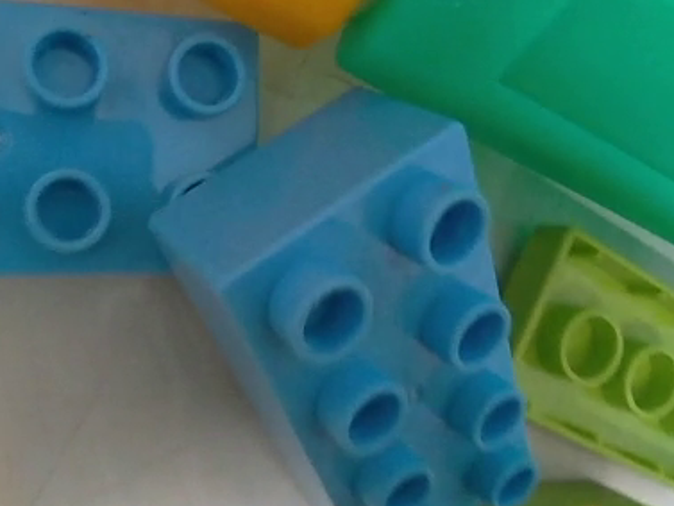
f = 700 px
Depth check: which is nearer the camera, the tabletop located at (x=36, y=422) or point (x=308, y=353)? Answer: Pretty sure it's point (x=308, y=353).
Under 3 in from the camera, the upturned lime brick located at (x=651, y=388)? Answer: no
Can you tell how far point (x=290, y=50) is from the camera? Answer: That's 11.1 cm.
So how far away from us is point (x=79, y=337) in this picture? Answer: Depth: 10.0 cm.
